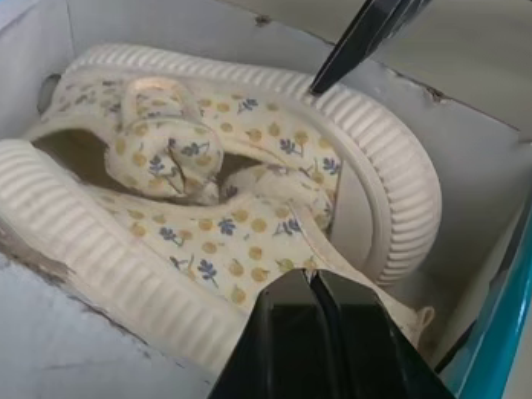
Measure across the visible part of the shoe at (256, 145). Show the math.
Physical size ≈ 14.7 cm
Edge pixels: (64, 73), (439, 215)
Size in pixels = √((439 - 64)² + (215 - 73)²) = 401 px
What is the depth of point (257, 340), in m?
0.074
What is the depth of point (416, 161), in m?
0.207
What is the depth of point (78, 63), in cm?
22.6
